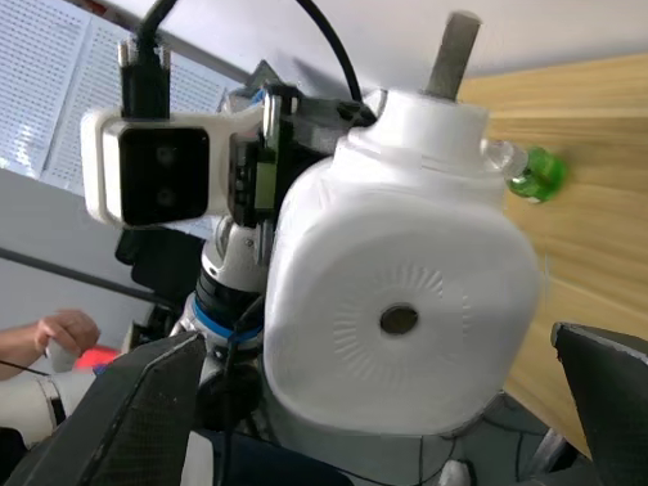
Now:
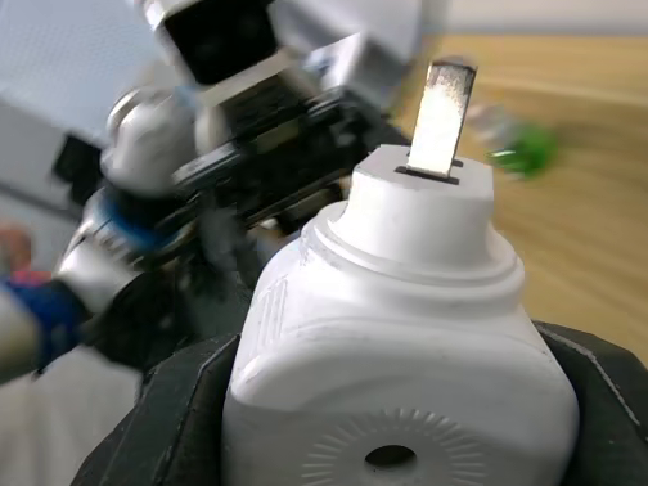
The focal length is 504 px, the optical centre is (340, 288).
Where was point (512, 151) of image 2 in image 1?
[525, 177]
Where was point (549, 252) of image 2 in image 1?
[570, 266]
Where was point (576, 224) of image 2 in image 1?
[592, 236]
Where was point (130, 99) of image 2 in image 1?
moved
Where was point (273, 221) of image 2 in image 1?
hidden
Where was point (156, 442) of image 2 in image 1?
on the gripper
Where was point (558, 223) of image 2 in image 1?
[575, 237]
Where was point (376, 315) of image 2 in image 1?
moved
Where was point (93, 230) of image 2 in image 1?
moved
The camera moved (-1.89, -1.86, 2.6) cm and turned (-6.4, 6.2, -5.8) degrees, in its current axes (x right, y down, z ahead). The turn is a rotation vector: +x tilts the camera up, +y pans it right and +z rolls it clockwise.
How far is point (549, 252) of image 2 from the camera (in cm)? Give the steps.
In image 1: (570, 266)
Lens distortion: small
With the camera's turn undone = (570, 266) rotated by (6.4, -6.2, 5.8) degrees = (512, 231)
Disparity in x = 512 - 549 = -37 px
Pixels from centre = 512 - 340 = 172 px
Depth = (focal length * move right - pixels from centre * move ahead) / disparity = (504 * (-1.89) - 172 * 2.6) / (-37) = (-952.56 - 447.2) / (-37) = -1399.76 / (-37) = 37.8 cm
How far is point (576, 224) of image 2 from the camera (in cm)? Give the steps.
In image 1: (592, 236)
Lens distortion: small
With the camera's turn undone = (592, 236) rotated by (6.4, -6.2, 5.8) degrees = (537, 205)
Disparity in x = 537 - 576 = -39 px
Pixels from centre = 537 - 340 = 197 px
Depth = (focal length * move right - pixels from centre * move ahead) / disparity = (504 * (-1.89) - 197 * 2.6) / (-39) = (-952.56 - 512.2) / (-39) = -1464.76 / (-39) = 37.6 cm
